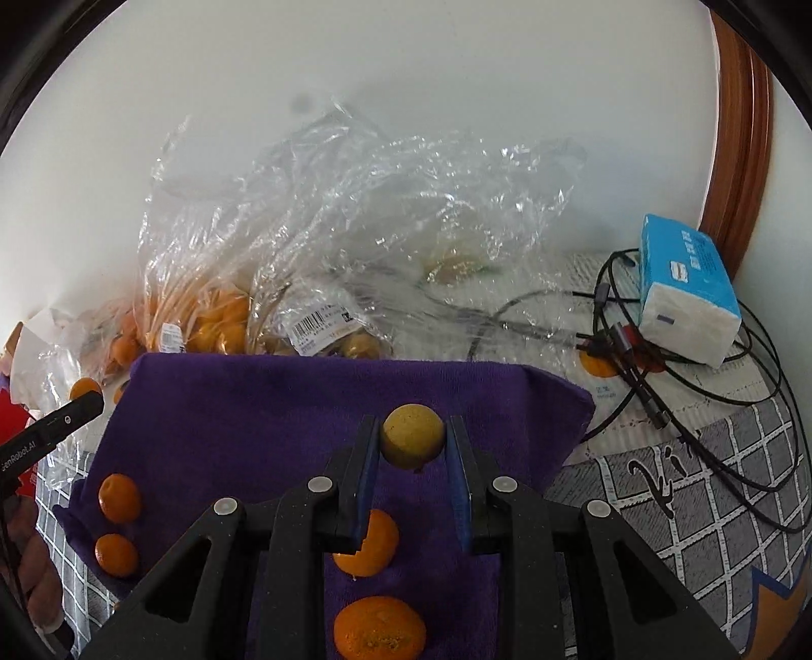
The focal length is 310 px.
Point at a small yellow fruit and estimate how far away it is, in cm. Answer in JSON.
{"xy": [412, 434], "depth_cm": 10.5}
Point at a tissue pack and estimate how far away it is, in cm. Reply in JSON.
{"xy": [672, 257], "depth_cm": 18.1}
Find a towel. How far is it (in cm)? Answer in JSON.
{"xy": [201, 429], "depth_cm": 19.9}
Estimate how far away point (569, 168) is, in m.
0.184
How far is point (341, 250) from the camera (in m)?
0.230
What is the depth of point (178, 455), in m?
0.186
